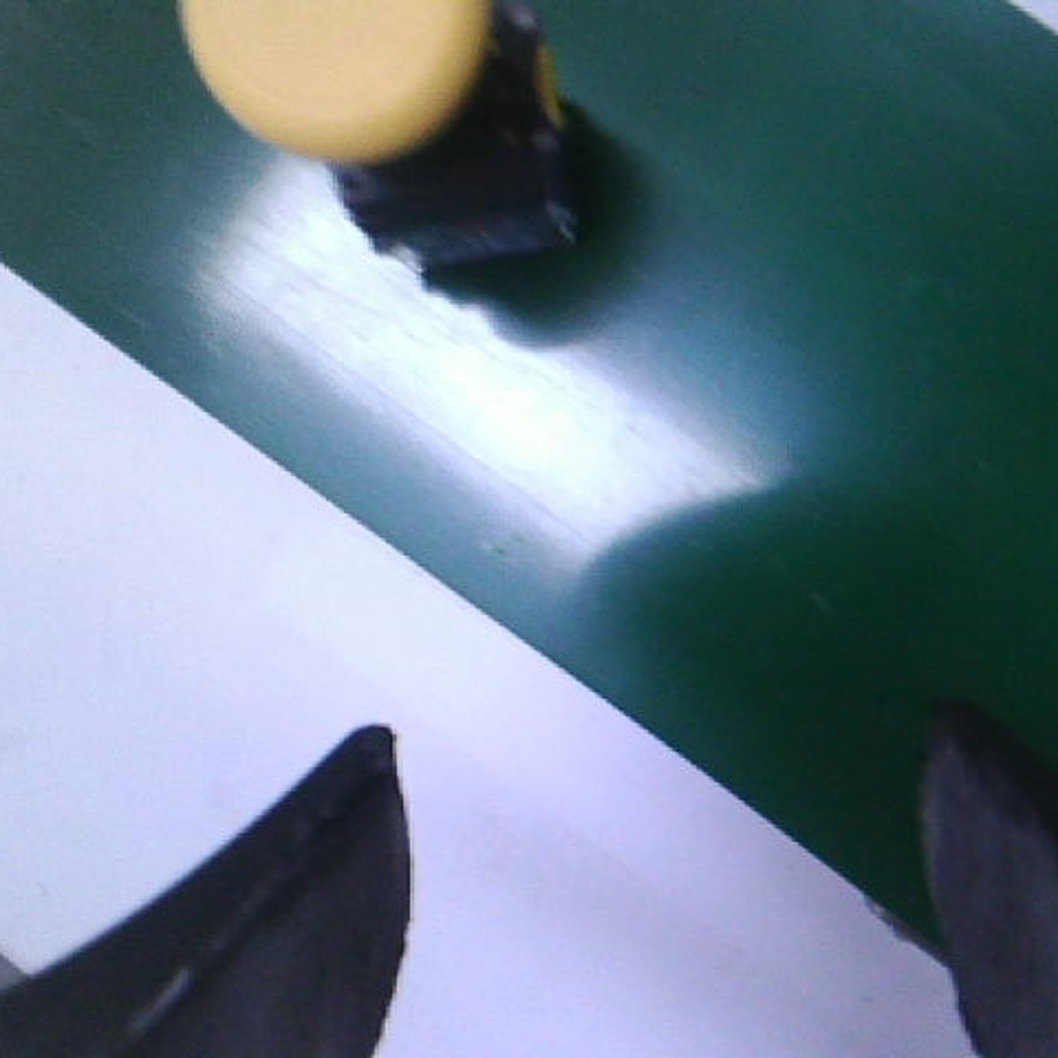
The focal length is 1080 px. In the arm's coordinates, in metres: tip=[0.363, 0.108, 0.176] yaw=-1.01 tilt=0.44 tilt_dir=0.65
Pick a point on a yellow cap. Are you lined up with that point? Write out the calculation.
Yellow cap: at (331, 78)
Where the gripper would land: (697, 710)
Gap right in the image ≈ -0.041 m
Gap up in the image ≈ 0.086 m
Image right, in the arm's axes = (cos(yaw), sin(yaw)) = (cos(-1.01), sin(-1.01)) = (0.532, -0.847)
Image up, in the arm's axes = (-sin(yaw), cos(yaw)) = (0.847, 0.532)
Move = gap right × image right + gap up × image up = -0.041 × (0.532, -0.847) + 0.086 × (0.847, 0.532) = (0.051, 0.080) m
Goal = tip + move = (0.363, 0.108) + (0.051, 0.080) = (0.414, 0.188) m
Length of the move = √(0.051² + 0.080²) = 0.095 m
Lined up (within 0.02 m)? 0.095 ≥ 0.02, so no
